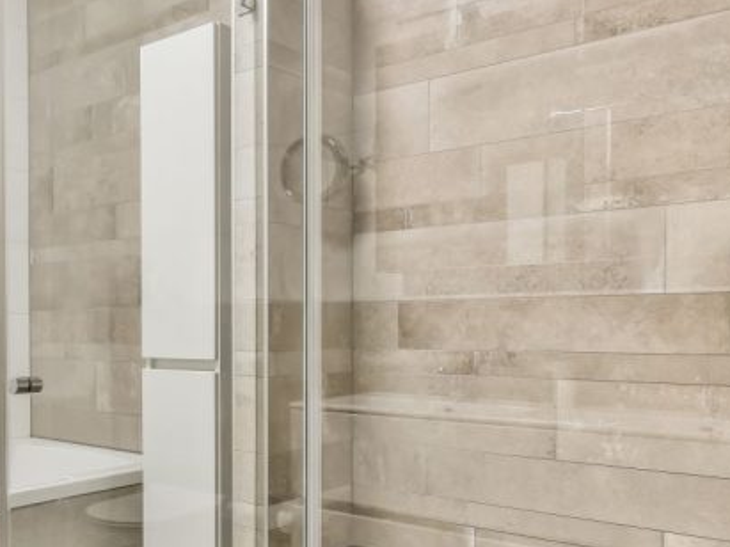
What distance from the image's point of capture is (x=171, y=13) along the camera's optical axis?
1328mm

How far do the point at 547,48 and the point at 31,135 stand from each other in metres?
0.87

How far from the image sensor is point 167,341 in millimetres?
1289

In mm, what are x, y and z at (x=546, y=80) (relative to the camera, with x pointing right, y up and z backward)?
(240, 270, -1301)

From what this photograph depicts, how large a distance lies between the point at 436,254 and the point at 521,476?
33cm

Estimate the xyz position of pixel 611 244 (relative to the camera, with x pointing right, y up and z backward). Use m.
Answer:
(0.32, 0.04, -1.27)

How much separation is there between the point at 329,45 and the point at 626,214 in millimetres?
470

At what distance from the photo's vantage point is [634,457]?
4.02ft

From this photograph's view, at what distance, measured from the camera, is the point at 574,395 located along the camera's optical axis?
1244mm

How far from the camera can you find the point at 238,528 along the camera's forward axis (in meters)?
1.18

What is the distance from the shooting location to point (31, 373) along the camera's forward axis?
1.44 m

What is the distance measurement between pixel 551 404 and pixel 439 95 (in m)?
0.47

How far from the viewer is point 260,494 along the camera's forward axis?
1166mm

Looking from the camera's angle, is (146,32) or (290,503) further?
(146,32)

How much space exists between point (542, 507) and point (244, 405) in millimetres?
433

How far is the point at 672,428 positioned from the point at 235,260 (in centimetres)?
63

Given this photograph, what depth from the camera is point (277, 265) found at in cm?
116

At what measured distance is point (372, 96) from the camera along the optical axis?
1245 millimetres

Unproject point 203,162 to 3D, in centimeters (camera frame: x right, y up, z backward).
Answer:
(-25, 17, -126)
